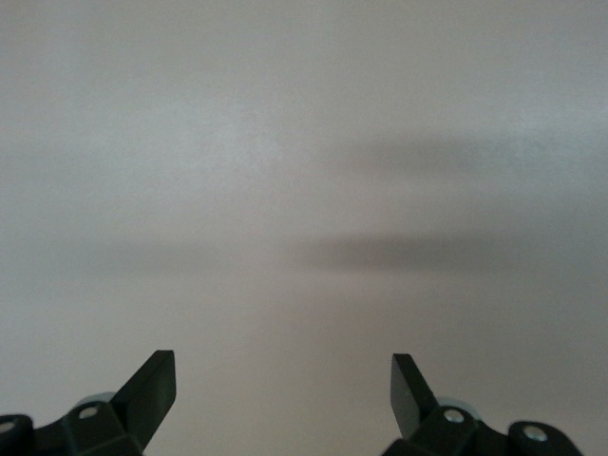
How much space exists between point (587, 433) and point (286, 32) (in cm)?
51.2

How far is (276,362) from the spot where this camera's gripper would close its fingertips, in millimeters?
245

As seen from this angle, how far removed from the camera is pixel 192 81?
1.117 ft

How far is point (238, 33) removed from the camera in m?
0.330

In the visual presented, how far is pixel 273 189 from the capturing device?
357 mm

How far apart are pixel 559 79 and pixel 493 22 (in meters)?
0.077

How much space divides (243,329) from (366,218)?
173 mm

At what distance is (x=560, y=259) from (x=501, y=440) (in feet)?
1.059

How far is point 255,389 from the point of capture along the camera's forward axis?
404 mm

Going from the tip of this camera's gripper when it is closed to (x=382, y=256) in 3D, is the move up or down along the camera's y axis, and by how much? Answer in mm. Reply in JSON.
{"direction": "up", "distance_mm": 38}

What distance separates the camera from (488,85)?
0.328m

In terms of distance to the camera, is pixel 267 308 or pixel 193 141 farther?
pixel 267 308

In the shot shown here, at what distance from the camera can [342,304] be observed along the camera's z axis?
37.8 cm

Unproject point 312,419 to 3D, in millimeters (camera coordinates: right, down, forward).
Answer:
(6, 208, 408)

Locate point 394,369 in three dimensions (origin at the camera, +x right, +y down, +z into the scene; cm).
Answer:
(3.4, 5.3, 14.2)

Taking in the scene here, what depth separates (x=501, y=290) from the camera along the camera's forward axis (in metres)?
0.366

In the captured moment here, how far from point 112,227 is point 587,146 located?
18.21 inches

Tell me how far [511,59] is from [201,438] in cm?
50.3

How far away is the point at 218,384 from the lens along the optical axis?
0.405 m

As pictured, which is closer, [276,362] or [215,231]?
[215,231]

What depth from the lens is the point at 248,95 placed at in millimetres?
341

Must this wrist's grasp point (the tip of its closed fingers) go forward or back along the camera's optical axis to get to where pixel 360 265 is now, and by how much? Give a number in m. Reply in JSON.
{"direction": "forward", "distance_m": 0.204}

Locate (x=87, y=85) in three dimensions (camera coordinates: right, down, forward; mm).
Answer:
(-208, -139, 346)

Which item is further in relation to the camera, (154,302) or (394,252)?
(154,302)

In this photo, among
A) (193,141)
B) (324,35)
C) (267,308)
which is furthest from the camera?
(267,308)

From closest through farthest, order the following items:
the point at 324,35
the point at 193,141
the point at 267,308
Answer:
1. the point at 324,35
2. the point at 193,141
3. the point at 267,308

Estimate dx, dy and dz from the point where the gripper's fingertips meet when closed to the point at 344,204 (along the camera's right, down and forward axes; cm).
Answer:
(4.6, -8.9, 19.3)
